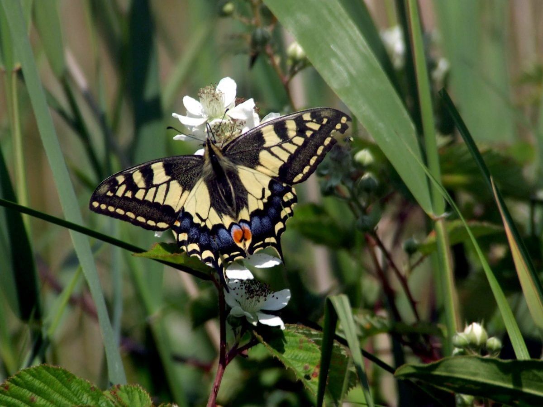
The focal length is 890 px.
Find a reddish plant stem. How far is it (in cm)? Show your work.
Pixel: (397, 274)
Edge pixels: (373, 231), (419, 320)
Span in the image = √((419 - 373)² + (320 - 231)²) = 100 px
Physical span ≈ 3.3 cm
Depth = focal length · physical span / span in the image = 890 · 3.3 / 100 = 29.4 cm
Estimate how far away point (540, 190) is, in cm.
34.9
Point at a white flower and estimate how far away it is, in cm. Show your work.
Pixel: (218, 113)
Edge pixels: (171, 115), (254, 109)
Span in the image = √((254 - 171)² + (115 - 109)²) = 83 px
Physical span ≈ 2.4 cm
Depth = focal length · physical span / span in the image = 890 · 2.4 / 83 = 25.7 cm
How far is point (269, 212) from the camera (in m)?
0.270
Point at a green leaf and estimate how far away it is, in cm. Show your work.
Pixel: (489, 276)
Edge pixels: (407, 147), (529, 358)
Span in the image = √((529 - 407)² + (358 - 147)²) = 244 px
Physical span ≈ 6.3 cm
Depth = focal length · physical span / span in the image = 890 · 6.3 / 244 = 23.0 cm
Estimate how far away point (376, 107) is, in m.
0.244
